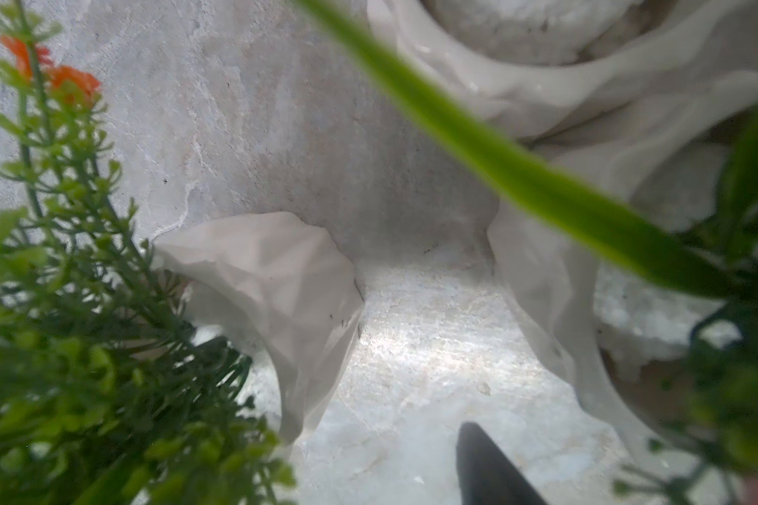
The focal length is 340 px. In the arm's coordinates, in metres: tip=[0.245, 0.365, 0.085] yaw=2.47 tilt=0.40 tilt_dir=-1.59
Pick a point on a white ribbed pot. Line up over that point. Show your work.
White ribbed pot: at (531, 101)
Going straight down, the gripper lands at: (397, 334)
Gap right in the image ≈ 0.037 m
Gap up in the image ≈ 0.082 m
Image right, in the arm's axes = (cos(yaw), sin(yaw)) = (cos(2.47), sin(2.47)) = (-0.783, 0.622)
Image up, in the arm's axes = (-sin(yaw), cos(yaw)) = (-0.622, -0.783)
Move = gap right × image right + gap up × image up = 0.037 × (-0.783, 0.622) + 0.082 × (-0.622, -0.783) = (-0.080, -0.041) m
Target = tip + move = (0.245, 0.365) + (-0.080, -0.041) = (0.165, 0.324) m
Distance to move = √((-0.080)² + (-0.041)²) = 0.090 m
Lined up before the move (within 0.02 m)? 0.090 ≥ 0.02, so no
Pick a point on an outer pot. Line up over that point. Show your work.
Outer pot: at (622, 145)
Going straight down, the gripper lands at: (397, 334)
Gap right in the image ≈ 0.056 m
Gap up in the image ≈ 0.073 m
Image right, in the arm's axes = (cos(yaw), sin(yaw)) = (cos(2.47), sin(2.47)) = (-0.783, 0.622)
Image up, in the arm's axes = (-sin(yaw), cos(yaw)) = (-0.622, -0.783)
Move = gap right × image right + gap up × image up = 0.056 × (-0.783, 0.622) + 0.073 × (-0.622, -0.783) = (-0.089, -0.022) m
Target = tip + move = (0.245, 0.365) + (-0.089, -0.022) = (0.156, 0.343) m
Distance to move = √((-0.089)² + (-0.022)²) = 0.092 m
Lined up before the move (within 0.02 m)? 0.092 ≥ 0.02, so no
